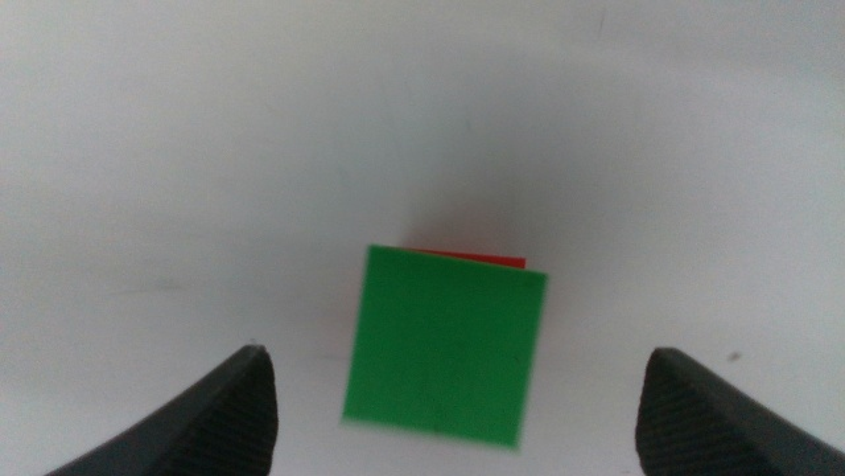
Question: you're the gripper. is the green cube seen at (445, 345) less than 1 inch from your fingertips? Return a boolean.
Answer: False

